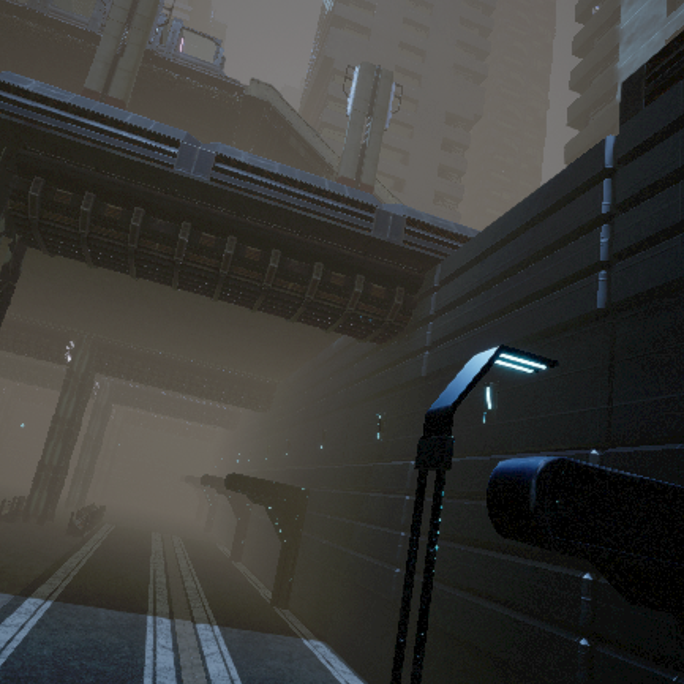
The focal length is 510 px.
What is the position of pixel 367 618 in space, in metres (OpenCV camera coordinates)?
(0.68, 7.91, 14.03)

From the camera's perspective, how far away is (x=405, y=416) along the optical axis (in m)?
15.4

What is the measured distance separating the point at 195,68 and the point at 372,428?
24920 millimetres

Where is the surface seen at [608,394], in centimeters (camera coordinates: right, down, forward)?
(430, 90, 882)

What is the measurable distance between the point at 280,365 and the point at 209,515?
24951 mm

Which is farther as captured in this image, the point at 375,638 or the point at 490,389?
the point at 375,638

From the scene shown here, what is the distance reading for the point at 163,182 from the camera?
1396cm

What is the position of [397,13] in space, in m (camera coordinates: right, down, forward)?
(5.10, -32.74, 54.48)

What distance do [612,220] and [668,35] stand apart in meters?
28.4

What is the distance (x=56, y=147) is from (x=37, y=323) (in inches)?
848

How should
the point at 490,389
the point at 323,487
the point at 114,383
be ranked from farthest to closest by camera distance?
the point at 114,383 > the point at 323,487 > the point at 490,389

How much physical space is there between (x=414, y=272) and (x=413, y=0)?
171ft

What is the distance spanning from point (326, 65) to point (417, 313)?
143 ft

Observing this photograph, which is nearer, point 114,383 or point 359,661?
point 359,661

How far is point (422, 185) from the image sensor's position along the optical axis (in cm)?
5012

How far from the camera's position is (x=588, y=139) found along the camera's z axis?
34.8 metres

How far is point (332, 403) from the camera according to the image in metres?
21.8

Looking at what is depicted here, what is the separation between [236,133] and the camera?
34176 millimetres

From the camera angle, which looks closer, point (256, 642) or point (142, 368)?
point (256, 642)

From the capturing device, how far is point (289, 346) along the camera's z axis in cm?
2637

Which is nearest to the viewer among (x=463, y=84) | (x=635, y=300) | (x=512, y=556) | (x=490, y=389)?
(x=635, y=300)

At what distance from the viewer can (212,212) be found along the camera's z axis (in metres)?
14.4

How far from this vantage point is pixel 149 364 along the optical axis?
31769mm
